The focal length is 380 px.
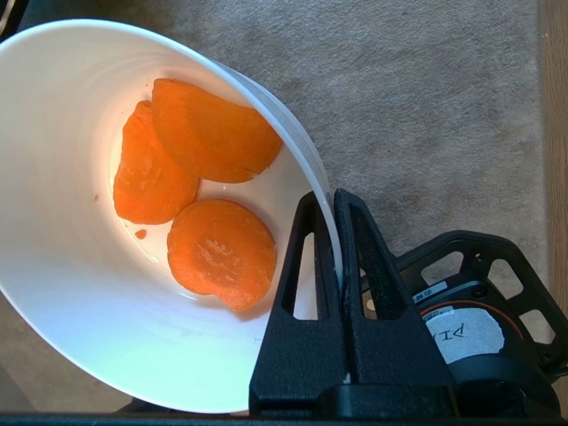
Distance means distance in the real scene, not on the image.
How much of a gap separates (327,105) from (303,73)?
7.5 centimetres

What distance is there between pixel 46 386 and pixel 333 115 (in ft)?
3.697

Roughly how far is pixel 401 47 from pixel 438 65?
0.077 metres

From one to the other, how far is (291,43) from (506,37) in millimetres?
382

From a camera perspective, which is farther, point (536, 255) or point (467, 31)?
point (536, 255)

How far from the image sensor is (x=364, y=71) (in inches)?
27.67

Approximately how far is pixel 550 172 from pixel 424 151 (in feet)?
0.849

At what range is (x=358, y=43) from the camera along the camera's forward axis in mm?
684

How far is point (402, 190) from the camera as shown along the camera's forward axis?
0.786 metres

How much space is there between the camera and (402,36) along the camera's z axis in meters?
0.671

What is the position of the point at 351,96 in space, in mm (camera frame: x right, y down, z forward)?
(130, -224, 724)

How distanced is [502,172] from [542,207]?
12.1 cm

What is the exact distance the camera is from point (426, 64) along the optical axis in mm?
685

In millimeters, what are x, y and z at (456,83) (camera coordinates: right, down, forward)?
(322, -241, 690)

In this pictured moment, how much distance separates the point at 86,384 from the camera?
1.106 m

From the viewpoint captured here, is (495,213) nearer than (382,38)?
No

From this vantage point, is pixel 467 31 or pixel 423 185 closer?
pixel 467 31

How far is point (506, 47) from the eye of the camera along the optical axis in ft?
2.148

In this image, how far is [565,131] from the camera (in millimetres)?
699

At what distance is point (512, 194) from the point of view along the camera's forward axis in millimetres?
759

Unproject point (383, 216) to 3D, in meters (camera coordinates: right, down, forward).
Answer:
(0.214, 0.007, 0.808)
